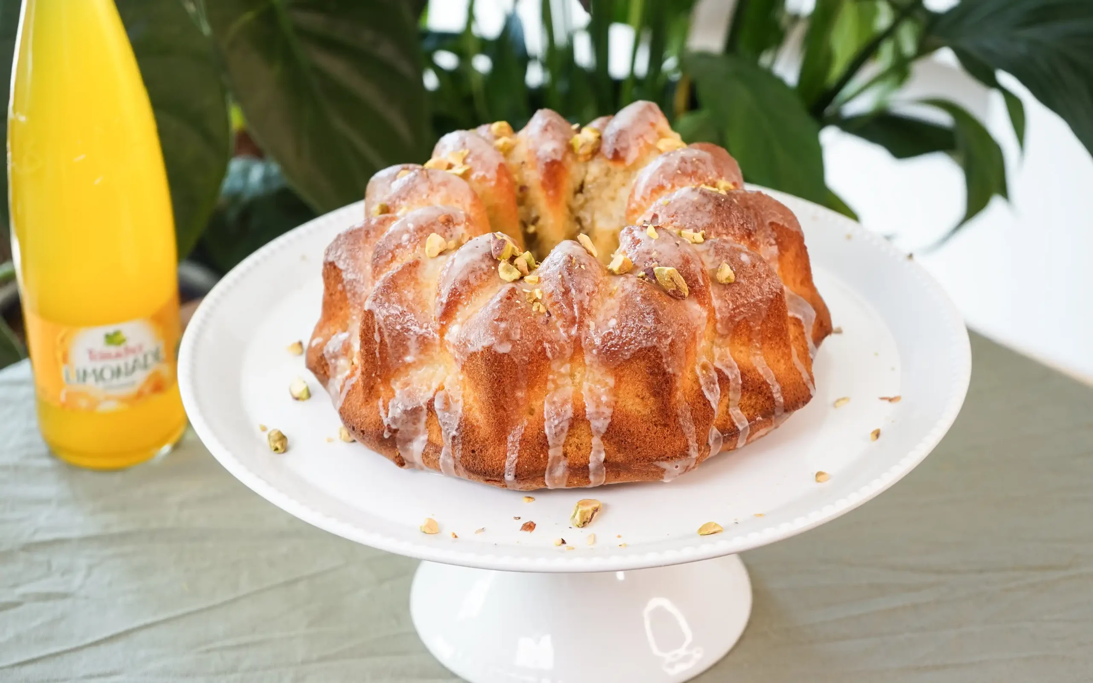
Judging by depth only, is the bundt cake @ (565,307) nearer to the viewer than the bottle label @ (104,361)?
Yes.
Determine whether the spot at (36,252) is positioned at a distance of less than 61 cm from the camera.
No.
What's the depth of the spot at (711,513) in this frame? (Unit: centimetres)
65.3 cm.
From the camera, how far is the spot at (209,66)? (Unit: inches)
35.7 in.
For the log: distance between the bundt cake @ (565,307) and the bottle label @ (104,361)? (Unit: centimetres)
28.8 cm.
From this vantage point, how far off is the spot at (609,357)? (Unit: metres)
0.661 m.
